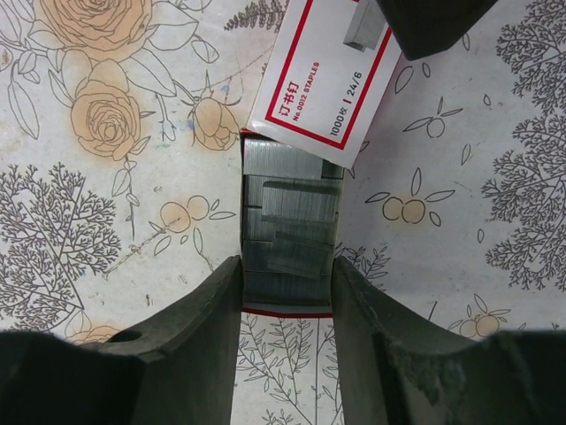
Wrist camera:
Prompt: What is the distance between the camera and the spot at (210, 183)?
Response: ~5.7 in

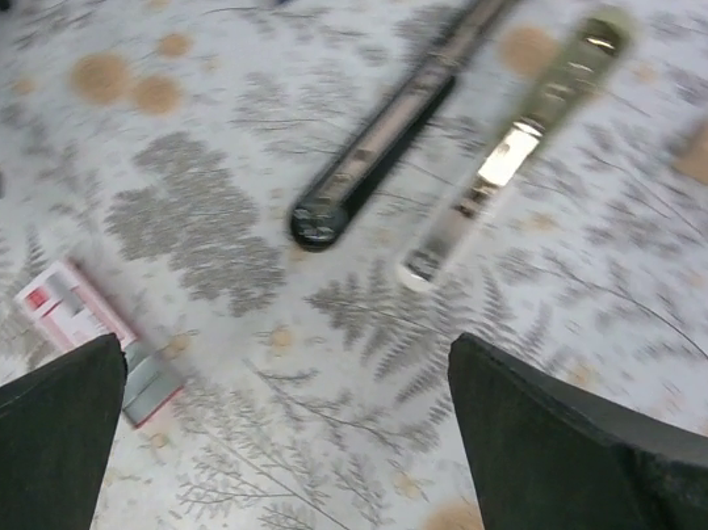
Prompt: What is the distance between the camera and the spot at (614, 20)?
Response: ~10.8 in

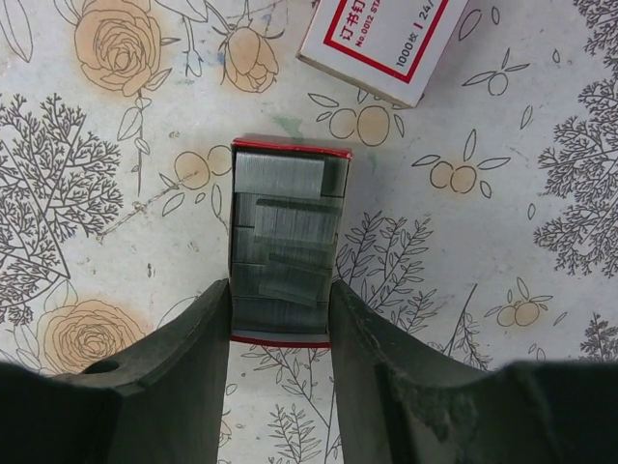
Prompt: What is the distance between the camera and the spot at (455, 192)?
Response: ~5.8 in

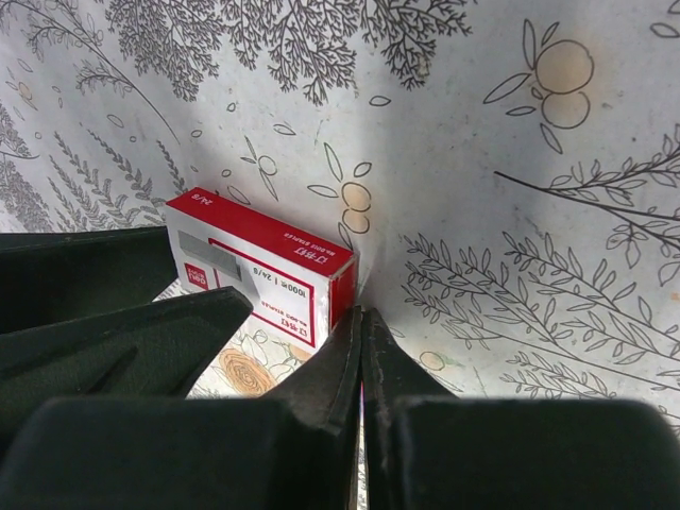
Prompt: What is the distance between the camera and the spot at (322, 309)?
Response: ~5.4 in

